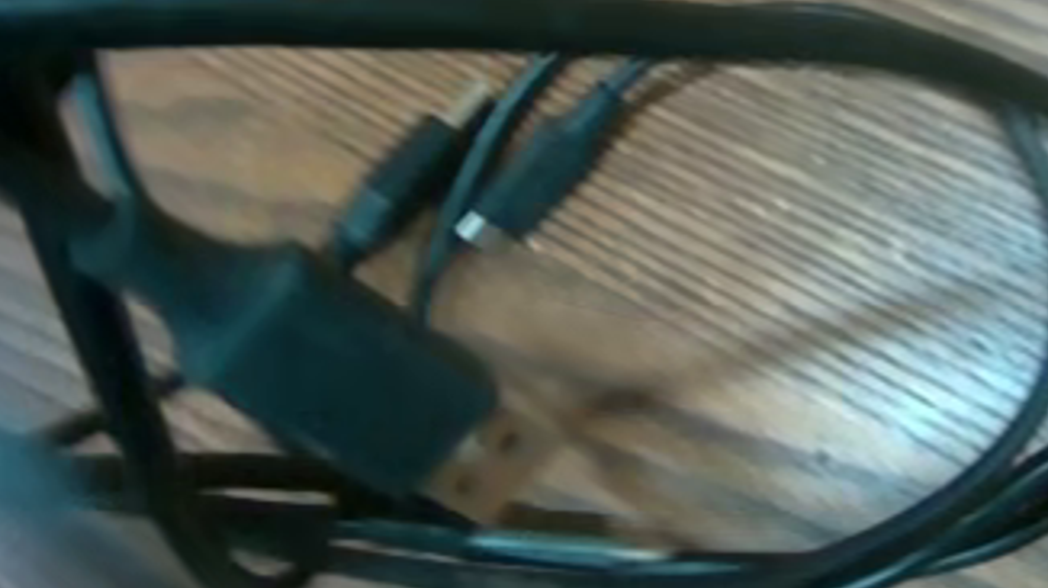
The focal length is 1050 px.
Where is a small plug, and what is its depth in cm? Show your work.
Pixel: (554, 159)
Opposite edges: (473, 242), (619, 97)
Size in the image = sqrt((619 - 473)^2 + (242 - 97)^2) = 206 px
Actual size ≈ 4.1 cm
Depth = focal length * actual size / size in the image = 1050 * 4.1 / 206 = 20.9 cm
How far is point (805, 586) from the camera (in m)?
0.173
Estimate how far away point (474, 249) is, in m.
0.208
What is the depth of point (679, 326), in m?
0.190
